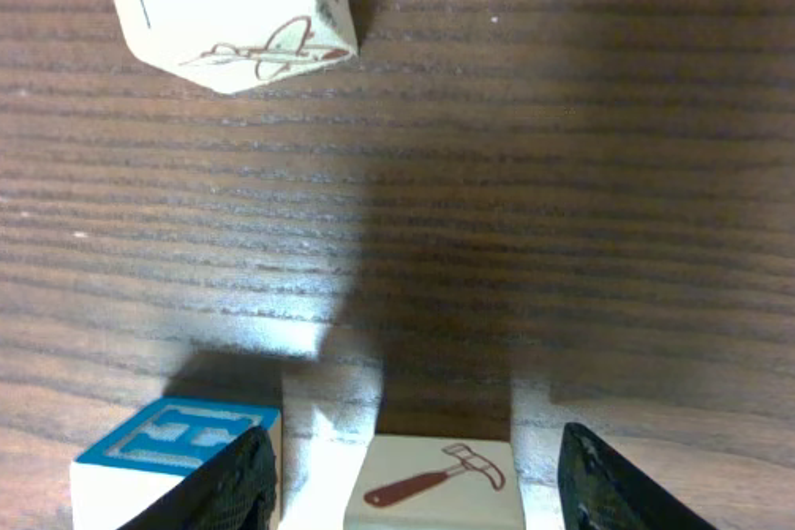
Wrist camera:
**Question:** How far is it from the fingertips to the whitish block at (435, 516)? Report lengths in cm.
**Answer:** 1.2 centimeters.

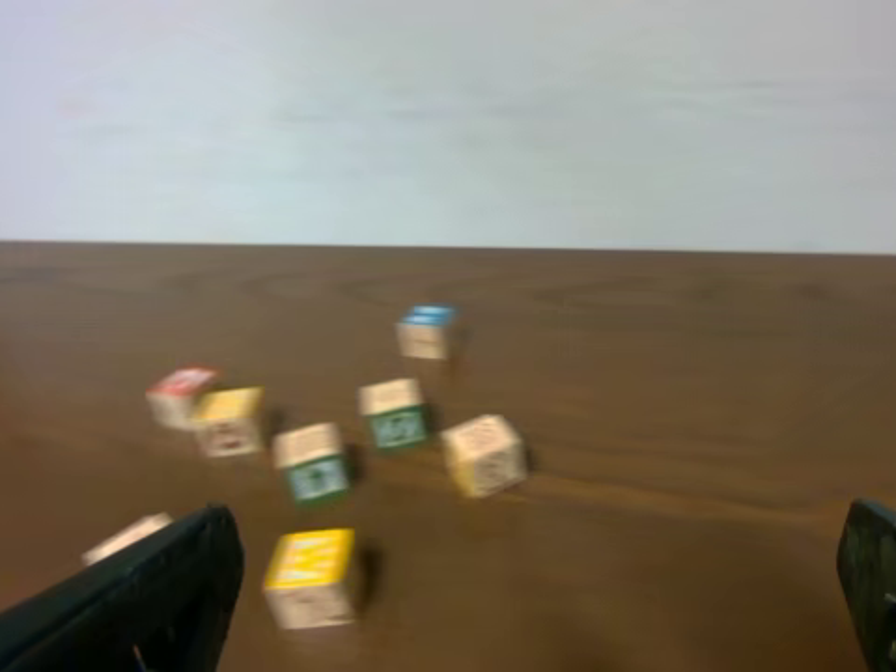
**Question:** How far is it from the fingertips to the whitish block at (486, 458)?
a. 23.2 centimeters
b. 109.2 centimeters
c. 50.4 centimeters
**Answer:** a

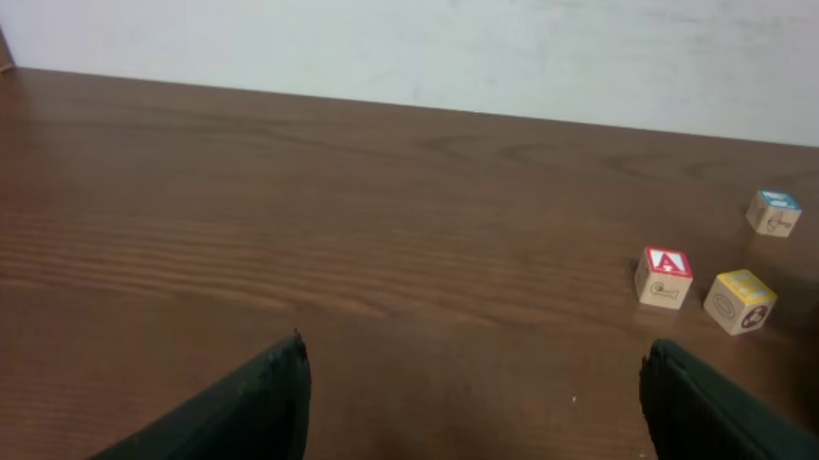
**Question:** How far is it from the fingertips to the white snail block at (771, 212)?
a. 42.4 centimeters
b. 22.4 centimeters
**Answer:** a

